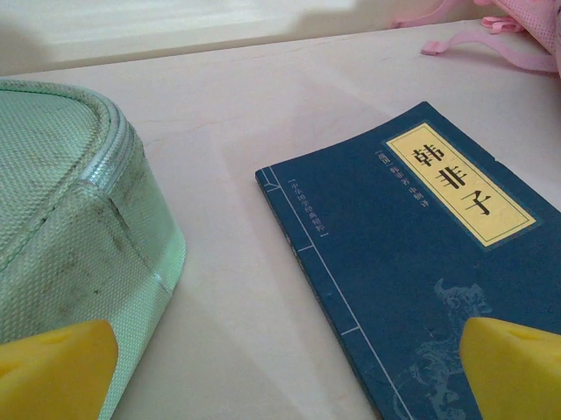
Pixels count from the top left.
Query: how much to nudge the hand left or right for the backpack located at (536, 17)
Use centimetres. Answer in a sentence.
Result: The left/right displacement of the backpack located at (536, 17) relative to the tool tip is 24.2 centimetres to the right.
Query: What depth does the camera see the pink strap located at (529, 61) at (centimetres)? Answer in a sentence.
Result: The camera is separated from the pink strap located at (529, 61) by 30.8 centimetres.
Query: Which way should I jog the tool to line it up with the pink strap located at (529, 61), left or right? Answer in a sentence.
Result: Aligning the TCP with the pink strap located at (529, 61) requires a shift to the right.
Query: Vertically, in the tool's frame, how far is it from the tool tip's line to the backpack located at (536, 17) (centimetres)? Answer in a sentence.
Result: In the wrist camera image, the vertical offset of the backpack located at (536, 17) from the gripper's pointing line is 9.0 centimetres up.
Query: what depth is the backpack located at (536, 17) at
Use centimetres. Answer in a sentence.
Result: The distance between the lens and the backpack located at (536, 17) is 33.0 centimetres.
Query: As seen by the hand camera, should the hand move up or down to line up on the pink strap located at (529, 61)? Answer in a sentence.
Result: Pointing the TCP at the pink strap located at (529, 61) means moving it in the image up.
